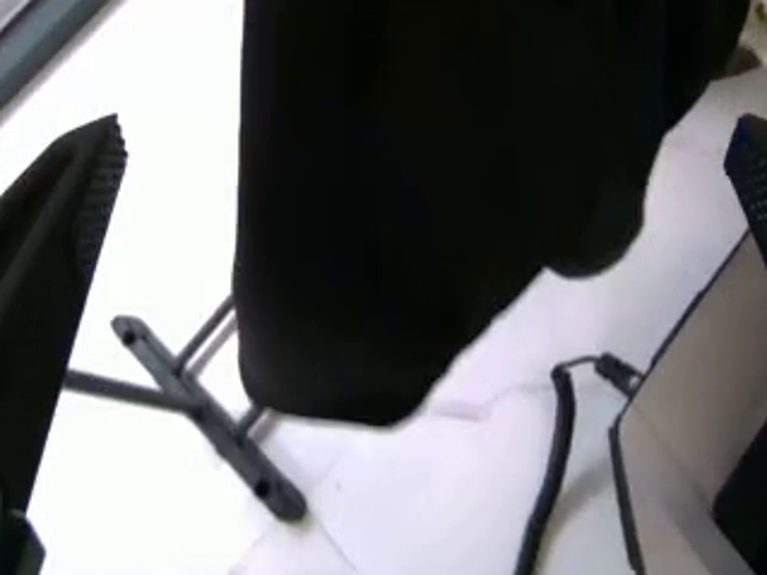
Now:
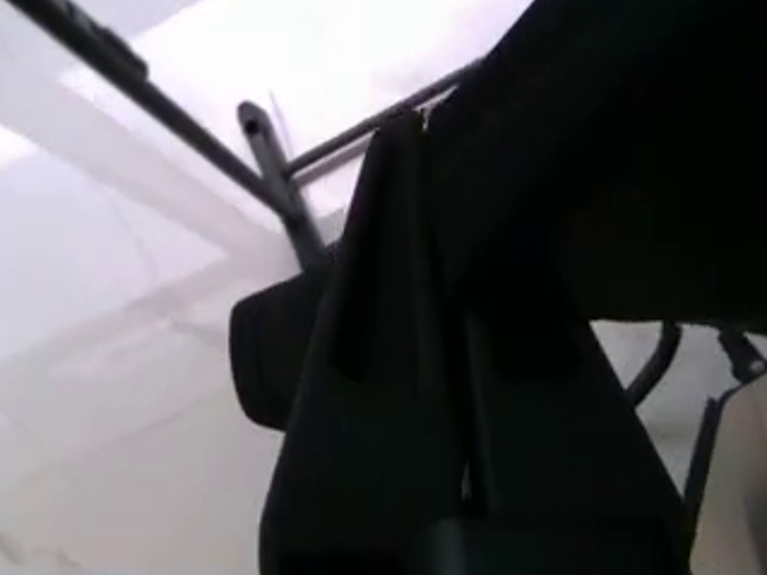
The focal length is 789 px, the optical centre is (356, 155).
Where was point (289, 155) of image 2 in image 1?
[174, 350]
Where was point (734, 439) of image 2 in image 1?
[639, 457]
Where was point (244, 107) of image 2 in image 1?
[117, 320]
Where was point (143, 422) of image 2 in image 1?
out of view
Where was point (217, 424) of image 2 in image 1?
out of view
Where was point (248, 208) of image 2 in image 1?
[152, 417]
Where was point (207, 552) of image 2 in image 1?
out of view
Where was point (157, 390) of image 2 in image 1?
out of view
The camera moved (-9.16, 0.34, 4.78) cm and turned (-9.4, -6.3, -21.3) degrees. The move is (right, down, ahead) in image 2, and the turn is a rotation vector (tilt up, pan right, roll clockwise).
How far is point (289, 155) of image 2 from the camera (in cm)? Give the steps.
In image 1: (174, 350)
Lens distortion: small
Corrected for the turn = (174, 350) rotated by (9.4, 6.3, 21.3) degrees = (232, 157)
Disparity in x = 232 - 289 = -57 px
Pixels from centre = 232 - 356 = -124 px
Depth = (focal length · move right - pixels from centre · move ahead) / disparity = (789 · (-9.16) - (-124) · 4.78) / (-57) = (-7227.24 - (-592.72)) / (-57) = -6634.52 / (-57) = 116.4 cm
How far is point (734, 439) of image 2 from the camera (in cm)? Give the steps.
In image 1: (639, 457)
Lens distortion: small
Corrected for the turn = (639, 457) rotated by (9.4, 6.3, 21.3) degrees = (614, 421)
Disparity in x = 614 - 734 = -120 px
Pixels from centre = 614 - 356 = 258 px
Depth = (focal length · move right - pixels from centre · move ahead) / disparity = (789 · (-9.16) - 258 · 4.78) / (-120) = (-7227.24 - 1233.24) / (-120) = -8460.48 / (-120) = 70.5 cm
